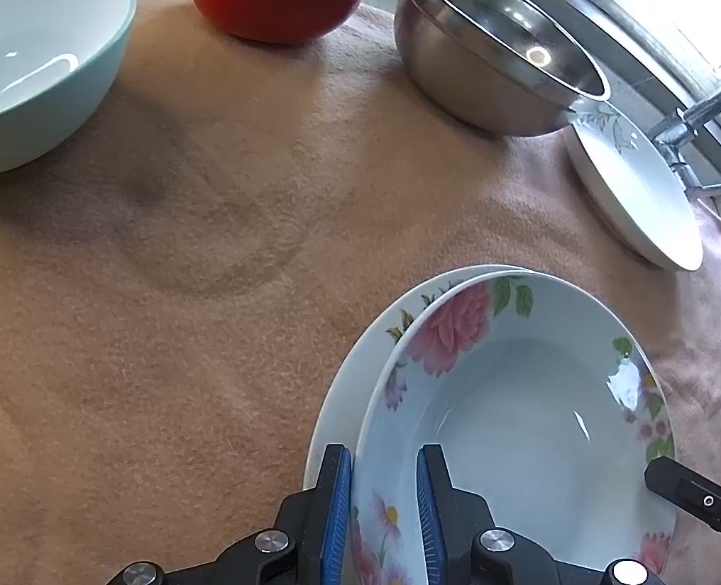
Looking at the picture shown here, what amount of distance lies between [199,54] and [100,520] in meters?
0.222

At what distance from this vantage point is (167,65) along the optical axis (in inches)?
7.48

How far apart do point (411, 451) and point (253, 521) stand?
2.38 inches

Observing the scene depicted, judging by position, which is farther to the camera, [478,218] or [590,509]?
[478,218]

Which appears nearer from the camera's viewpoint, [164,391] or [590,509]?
[164,391]

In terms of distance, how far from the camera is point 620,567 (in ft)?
0.189

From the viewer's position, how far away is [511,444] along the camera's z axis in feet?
0.553

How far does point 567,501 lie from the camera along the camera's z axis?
16.8 centimetres

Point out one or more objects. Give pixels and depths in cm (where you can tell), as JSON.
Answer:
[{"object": "floral deep plate", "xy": [521, 413], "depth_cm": 17.4}, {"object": "steel bowl", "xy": [499, 51], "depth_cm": 18.3}, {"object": "pale green bowl", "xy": [13, 69]}]

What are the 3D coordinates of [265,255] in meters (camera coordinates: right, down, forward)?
(-0.038, -0.015, 0.172)

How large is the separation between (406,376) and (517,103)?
0.538 feet

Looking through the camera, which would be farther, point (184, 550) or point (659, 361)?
point (659, 361)

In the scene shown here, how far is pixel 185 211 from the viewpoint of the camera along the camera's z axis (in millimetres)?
166

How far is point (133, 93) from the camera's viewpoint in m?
0.176

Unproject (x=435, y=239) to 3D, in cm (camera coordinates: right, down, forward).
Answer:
(3.6, -2.6, 20.8)

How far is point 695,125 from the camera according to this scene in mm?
334

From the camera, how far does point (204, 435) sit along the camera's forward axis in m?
0.138

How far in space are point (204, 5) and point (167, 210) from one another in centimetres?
12.8
